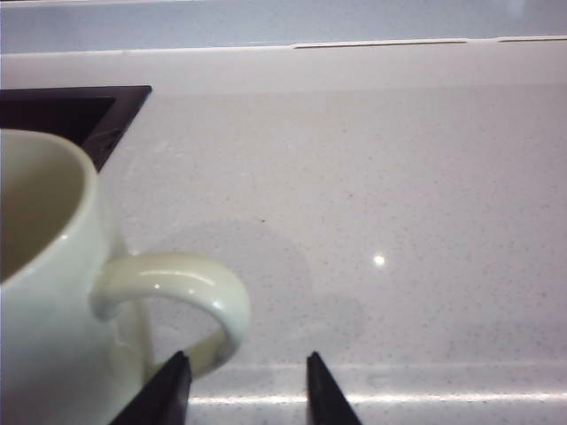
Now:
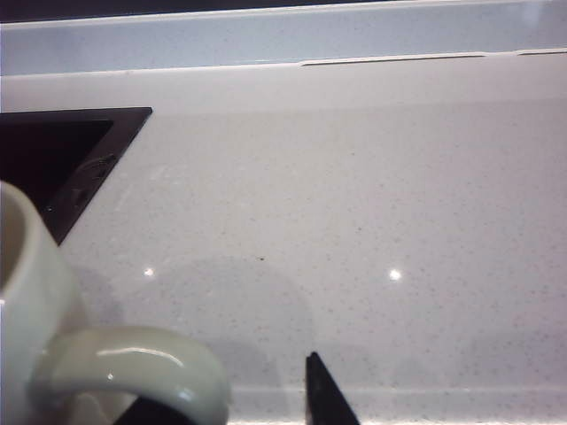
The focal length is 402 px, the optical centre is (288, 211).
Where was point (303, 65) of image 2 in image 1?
[296, 48]
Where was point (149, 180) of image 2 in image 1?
[154, 152]
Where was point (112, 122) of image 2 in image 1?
[114, 99]
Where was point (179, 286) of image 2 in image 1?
[189, 243]
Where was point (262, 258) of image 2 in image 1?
[263, 220]
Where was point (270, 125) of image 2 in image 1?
[266, 103]
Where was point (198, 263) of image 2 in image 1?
[205, 224]
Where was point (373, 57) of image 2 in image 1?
[362, 41]
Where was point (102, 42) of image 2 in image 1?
[99, 21]
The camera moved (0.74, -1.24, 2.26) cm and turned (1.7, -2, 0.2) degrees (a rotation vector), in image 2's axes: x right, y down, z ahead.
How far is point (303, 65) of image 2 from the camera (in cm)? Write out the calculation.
Match in image 1: (296, 48)
Lens distortion: small
Without the rotation = (296, 48) rotated by (-1.7, 2, -0.2) degrees = (309, 61)
Parallax in x = 309 - 303 = 6 px, too small to triangulate
Depth by eye ~ 44.1 cm
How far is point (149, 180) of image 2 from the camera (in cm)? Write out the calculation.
Match in image 1: (154, 152)
Lens distortion: small
Without the rotation = (154, 152) rotated by (-1.7, 2, -0.2) degrees = (170, 165)
Parallax in x = 170 - 149 = 21 px
Pixels from centre = 170 - 288 = -118 px
Depth = (focal length * move right - pixels from centre * move ahead) / parallax = (402 * 0.74 - (-118) * 2.26) / 21 = (297.48 - (-266.68)) / 21 = 564.16 / 21 = 26.9 cm
